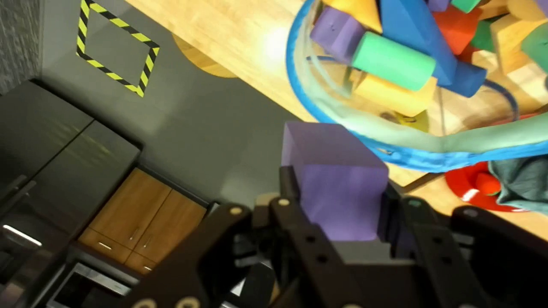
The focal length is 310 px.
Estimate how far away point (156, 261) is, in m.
2.276
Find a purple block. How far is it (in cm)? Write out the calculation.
Location: (341, 173)
Edge pixels: (297, 180), (386, 186)
Size in pixels = sqrt((386 - 297)**2 + (186 - 180)**2) = 89 px
True size ~ 4.0 cm
Distance from the camera = focal length * true size / size in pixels = 310 * 4.0 / 89 = 13.9 cm
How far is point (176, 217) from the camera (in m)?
2.500
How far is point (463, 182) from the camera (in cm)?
64.6
